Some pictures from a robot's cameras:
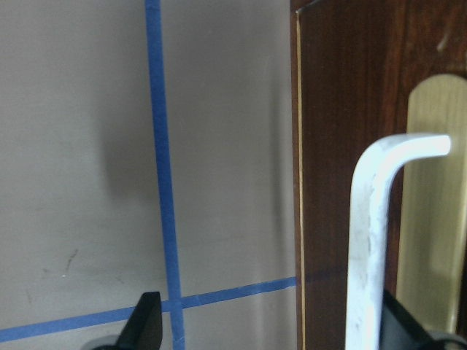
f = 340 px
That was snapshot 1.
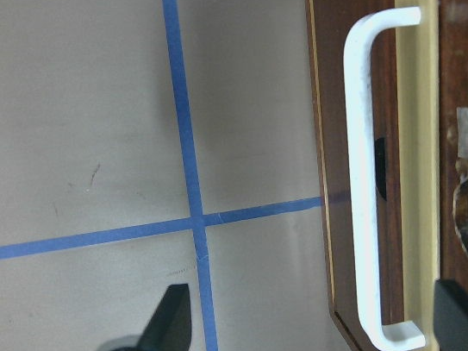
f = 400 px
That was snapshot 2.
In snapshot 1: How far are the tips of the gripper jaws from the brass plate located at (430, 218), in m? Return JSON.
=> {"value_m": 0.081}
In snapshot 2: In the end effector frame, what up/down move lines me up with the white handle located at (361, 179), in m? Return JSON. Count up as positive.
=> {"up_m": 0.040}
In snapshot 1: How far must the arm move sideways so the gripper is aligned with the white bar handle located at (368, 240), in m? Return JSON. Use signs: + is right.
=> {"right_m": 0.038}
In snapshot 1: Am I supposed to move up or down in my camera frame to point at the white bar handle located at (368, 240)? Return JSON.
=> {"value": "up"}
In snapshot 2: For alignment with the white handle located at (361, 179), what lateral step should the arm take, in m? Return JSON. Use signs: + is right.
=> {"right_m": 0.025}
